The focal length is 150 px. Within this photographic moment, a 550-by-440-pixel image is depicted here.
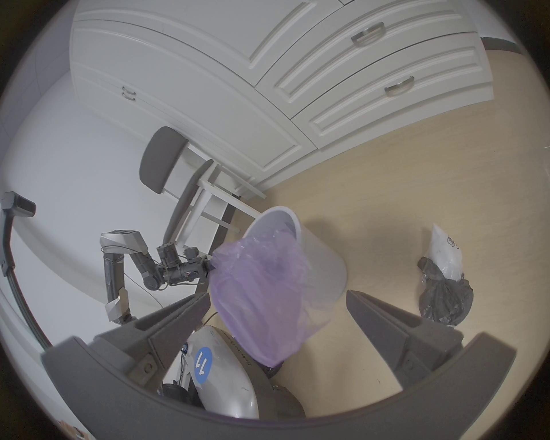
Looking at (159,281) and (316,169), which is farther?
(316,169)

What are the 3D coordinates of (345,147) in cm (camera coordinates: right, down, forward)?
(30.4, -31.8, 56.6)

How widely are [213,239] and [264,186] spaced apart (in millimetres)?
644

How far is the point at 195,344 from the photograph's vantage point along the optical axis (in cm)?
29.4

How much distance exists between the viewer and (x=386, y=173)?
0.395 meters

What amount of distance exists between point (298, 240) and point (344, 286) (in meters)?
0.239

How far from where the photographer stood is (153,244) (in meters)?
0.927

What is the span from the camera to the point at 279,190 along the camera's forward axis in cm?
89.1

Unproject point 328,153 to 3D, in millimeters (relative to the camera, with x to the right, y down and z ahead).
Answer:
(250, -308, 628)

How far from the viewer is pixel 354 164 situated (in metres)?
0.520

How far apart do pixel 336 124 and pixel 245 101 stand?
36.0cm

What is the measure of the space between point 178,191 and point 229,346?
1.078 metres

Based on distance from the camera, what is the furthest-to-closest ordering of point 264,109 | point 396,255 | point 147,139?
point 147,139 > point 264,109 > point 396,255

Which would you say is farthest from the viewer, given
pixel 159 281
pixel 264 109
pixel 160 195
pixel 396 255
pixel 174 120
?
pixel 160 195

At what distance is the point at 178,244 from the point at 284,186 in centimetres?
63.9

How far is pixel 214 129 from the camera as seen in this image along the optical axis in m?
0.629

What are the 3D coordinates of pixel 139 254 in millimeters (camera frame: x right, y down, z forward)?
(-404, 101, 340)

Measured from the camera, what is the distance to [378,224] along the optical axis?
0.363 meters

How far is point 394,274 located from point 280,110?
2.101ft

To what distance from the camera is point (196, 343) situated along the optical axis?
0.295 meters

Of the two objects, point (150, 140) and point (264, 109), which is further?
point (150, 140)

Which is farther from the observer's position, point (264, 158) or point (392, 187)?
point (264, 158)

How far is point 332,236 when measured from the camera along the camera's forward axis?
0.471m
